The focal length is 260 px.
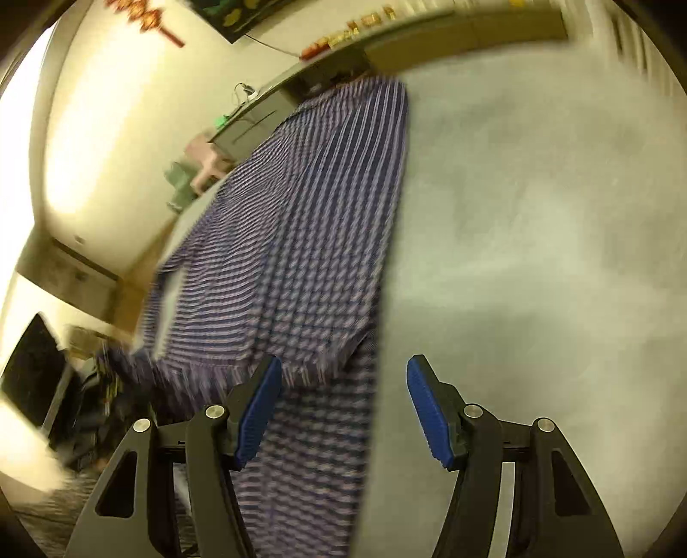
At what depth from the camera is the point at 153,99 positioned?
4.009 ft

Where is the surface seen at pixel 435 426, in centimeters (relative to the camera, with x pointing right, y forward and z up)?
(3.1, 7.6, -4.6)

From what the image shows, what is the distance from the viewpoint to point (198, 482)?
4.4cm

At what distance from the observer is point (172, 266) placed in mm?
506

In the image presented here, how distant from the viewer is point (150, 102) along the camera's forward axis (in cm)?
123.6

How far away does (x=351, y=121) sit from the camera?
32.8cm

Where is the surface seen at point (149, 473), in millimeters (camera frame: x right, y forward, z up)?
(-53, 45, -51)

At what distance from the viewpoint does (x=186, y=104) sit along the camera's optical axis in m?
1.34

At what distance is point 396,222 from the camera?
8.99 inches

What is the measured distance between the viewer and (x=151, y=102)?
48.64 inches

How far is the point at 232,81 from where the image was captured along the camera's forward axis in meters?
1.24

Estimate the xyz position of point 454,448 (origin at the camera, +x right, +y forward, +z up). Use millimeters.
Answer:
(32, 61, -46)
